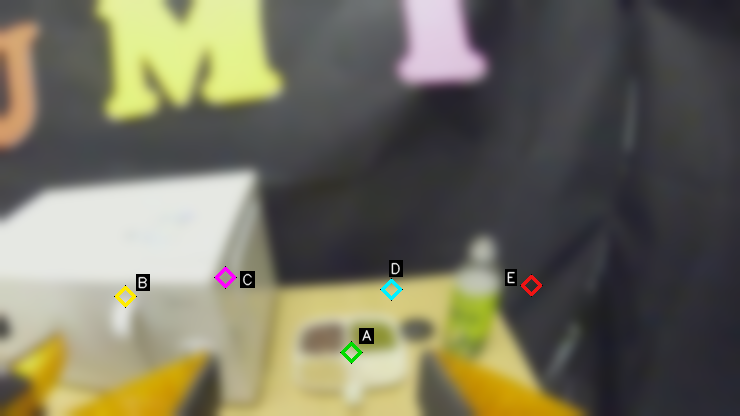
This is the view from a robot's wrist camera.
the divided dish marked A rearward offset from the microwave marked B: 19.7 cm
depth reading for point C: 38.4 cm
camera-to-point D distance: 70.3 cm
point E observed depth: 90.3 cm
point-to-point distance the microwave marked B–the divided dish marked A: 32.4 cm
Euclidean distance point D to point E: 41.2 cm
